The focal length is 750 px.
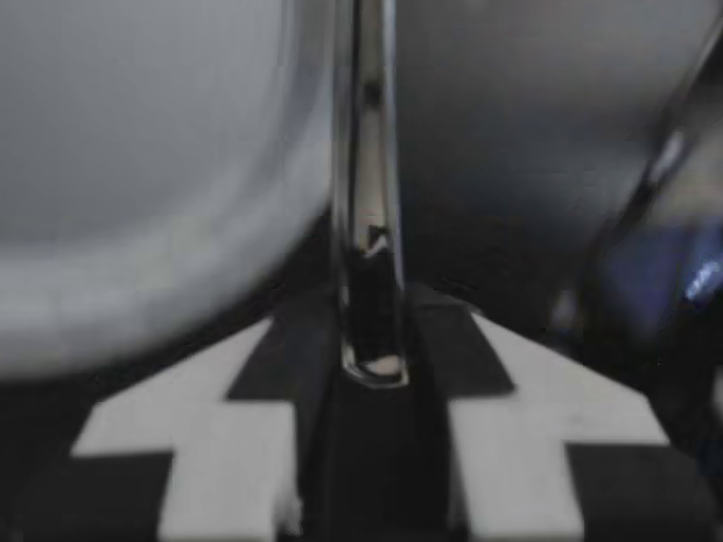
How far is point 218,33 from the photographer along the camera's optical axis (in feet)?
0.87

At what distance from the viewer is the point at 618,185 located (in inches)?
18.89

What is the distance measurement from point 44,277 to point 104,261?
0.78 inches

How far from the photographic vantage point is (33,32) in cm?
21.7

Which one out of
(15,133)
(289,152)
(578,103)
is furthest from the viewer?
(578,103)

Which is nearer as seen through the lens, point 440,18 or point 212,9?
point 212,9

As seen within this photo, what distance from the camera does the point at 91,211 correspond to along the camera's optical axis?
238 millimetres

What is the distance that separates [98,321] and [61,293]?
16 millimetres

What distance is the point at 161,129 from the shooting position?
0.832 ft

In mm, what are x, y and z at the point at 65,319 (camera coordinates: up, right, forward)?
(-15, -92, 235)

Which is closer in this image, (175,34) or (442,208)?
(175,34)

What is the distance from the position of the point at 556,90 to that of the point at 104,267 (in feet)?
1.01

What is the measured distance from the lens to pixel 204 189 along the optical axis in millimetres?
272

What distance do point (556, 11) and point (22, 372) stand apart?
0.36m

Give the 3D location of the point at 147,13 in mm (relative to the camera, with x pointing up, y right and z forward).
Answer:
(84, -70, 244)

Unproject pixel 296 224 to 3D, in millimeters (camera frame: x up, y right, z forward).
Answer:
(19, -26, 302)

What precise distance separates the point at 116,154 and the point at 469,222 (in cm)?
20.6

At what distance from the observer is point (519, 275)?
0.44 metres

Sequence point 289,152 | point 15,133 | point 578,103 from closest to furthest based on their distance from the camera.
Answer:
point 15,133 < point 289,152 < point 578,103

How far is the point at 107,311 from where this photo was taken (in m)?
0.25

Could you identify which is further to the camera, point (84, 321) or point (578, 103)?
point (578, 103)

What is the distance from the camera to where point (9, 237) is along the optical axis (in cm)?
22.0

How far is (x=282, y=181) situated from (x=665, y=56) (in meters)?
0.30
